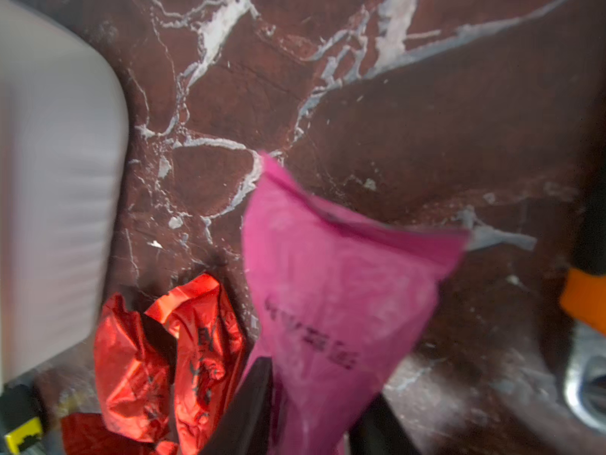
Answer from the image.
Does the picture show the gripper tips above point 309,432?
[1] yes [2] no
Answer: [1]
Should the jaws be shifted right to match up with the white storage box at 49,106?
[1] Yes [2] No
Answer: [2]
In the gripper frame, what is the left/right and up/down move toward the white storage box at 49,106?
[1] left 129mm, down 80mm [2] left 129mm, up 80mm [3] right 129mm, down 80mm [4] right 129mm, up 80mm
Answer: [2]
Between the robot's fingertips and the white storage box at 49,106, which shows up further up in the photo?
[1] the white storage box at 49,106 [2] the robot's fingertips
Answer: [1]
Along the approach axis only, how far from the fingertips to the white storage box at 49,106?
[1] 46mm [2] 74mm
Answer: [2]
